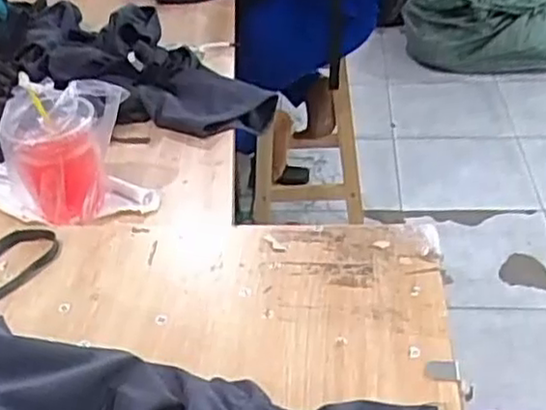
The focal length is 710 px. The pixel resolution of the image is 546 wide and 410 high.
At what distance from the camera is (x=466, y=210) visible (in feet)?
6.50

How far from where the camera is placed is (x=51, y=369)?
487 millimetres

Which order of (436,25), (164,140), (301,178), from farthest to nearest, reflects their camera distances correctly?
(436,25) > (301,178) > (164,140)

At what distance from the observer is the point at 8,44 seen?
1.23 metres

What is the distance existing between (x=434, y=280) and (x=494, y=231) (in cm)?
125.4

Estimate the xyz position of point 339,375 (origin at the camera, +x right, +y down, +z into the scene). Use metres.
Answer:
(0.059, 0.151, 0.633)

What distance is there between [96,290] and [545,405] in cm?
108.0

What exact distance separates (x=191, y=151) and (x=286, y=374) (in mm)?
460

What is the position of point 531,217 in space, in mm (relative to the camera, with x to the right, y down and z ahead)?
(689, 33, 1932)

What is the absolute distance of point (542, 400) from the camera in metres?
1.47

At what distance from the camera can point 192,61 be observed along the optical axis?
47.58 inches

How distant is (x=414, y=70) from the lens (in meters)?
2.56

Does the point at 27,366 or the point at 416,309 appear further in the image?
the point at 416,309

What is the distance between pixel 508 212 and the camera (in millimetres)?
1954

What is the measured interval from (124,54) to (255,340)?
1.971 feet

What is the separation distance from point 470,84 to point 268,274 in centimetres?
184.0

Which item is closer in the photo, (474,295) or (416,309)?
(416,309)

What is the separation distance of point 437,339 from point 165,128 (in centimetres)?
57.0

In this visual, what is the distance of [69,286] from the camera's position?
2.438 ft

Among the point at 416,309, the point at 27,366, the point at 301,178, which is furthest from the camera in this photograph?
the point at 301,178

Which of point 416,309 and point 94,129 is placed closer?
point 416,309

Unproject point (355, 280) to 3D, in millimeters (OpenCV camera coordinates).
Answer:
(83, 77, 726)

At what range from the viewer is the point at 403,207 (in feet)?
6.65
